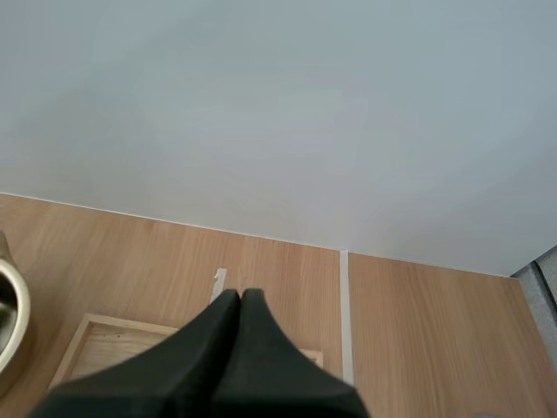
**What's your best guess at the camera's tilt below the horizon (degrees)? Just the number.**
51

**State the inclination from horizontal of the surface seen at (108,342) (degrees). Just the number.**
1

